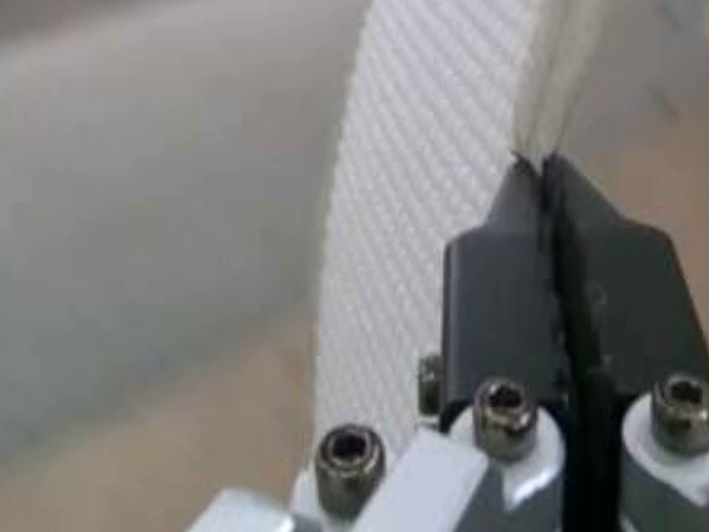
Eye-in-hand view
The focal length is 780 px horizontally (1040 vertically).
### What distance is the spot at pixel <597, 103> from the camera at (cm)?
About 163.2 centimetres.

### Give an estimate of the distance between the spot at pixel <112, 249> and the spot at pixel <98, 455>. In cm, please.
About 52.3 centimetres.

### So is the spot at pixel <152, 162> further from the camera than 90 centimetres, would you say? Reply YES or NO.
YES.

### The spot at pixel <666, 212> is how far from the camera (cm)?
About 122.1 centimetres.

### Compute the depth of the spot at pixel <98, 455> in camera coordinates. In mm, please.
About 1049 millimetres.

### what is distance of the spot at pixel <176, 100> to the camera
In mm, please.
About 2123 millimetres.

